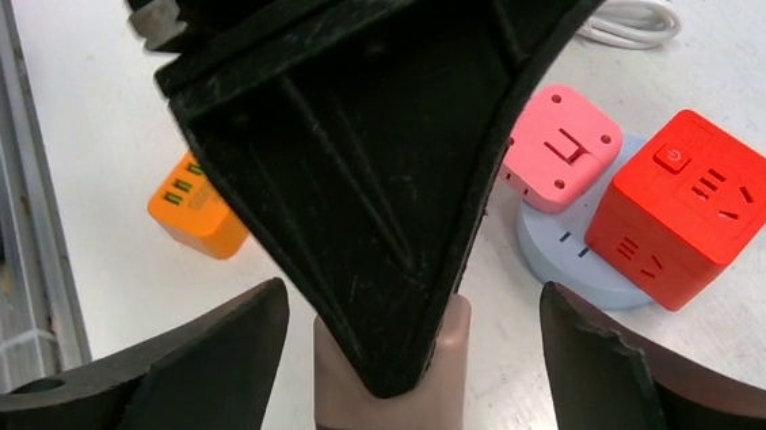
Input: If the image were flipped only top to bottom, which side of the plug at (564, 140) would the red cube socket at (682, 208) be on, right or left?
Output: Right
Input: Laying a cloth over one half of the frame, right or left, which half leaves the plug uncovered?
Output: Left
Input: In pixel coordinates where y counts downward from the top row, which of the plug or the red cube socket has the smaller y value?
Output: The plug
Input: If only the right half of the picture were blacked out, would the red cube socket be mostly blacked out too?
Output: Yes
